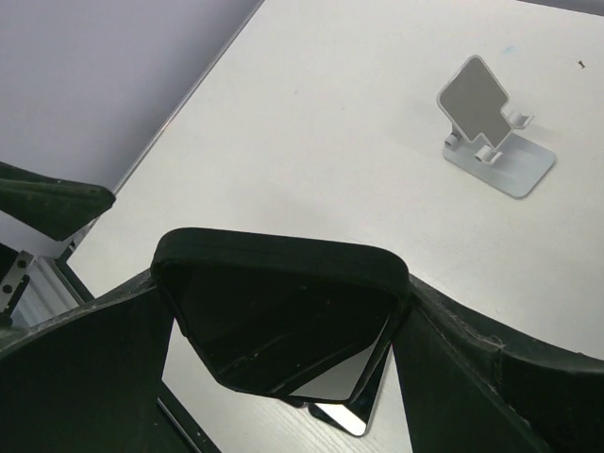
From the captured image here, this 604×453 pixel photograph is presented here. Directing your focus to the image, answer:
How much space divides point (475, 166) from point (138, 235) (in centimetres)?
51.0

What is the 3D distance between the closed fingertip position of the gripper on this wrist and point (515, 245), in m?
0.380

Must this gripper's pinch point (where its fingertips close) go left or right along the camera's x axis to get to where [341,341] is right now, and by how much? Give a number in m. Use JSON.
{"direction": "right", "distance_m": 0.020}

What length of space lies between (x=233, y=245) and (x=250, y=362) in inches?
2.11

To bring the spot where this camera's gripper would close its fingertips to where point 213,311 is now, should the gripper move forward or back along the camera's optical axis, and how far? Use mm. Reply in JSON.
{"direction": "back", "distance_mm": 30}

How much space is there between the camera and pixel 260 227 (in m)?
0.574

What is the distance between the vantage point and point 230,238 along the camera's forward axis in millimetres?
108

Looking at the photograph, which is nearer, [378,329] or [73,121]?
[378,329]

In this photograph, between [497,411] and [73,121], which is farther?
[73,121]

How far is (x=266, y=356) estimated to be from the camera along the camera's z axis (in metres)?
0.136

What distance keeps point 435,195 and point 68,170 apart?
60.0 centimetres

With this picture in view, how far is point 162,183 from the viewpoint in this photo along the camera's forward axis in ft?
2.225

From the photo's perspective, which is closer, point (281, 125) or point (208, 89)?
point (281, 125)

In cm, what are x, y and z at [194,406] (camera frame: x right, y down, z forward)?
(-13.8, 23.1, 51.7)

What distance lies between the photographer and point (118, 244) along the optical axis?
668 millimetres

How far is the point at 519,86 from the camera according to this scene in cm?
50.6

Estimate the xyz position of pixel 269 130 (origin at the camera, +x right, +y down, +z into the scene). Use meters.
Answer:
(-0.051, -0.149, 0.631)

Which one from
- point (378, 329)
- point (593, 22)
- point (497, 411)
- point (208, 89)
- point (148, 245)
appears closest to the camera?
point (497, 411)

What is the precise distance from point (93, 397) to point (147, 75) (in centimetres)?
73.9

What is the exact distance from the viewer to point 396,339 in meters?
0.130

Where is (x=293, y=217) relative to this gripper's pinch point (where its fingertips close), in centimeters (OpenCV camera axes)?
(-0.5, -3.0, 41.0)

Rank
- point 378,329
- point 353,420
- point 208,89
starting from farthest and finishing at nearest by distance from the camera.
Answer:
point 208,89 → point 353,420 → point 378,329

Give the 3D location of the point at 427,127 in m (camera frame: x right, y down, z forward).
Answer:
(0.162, -0.128, 0.533)

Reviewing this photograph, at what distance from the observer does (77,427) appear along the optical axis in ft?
0.246

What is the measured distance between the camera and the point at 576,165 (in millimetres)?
451

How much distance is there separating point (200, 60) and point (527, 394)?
828 millimetres

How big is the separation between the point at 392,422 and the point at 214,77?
60.9 centimetres
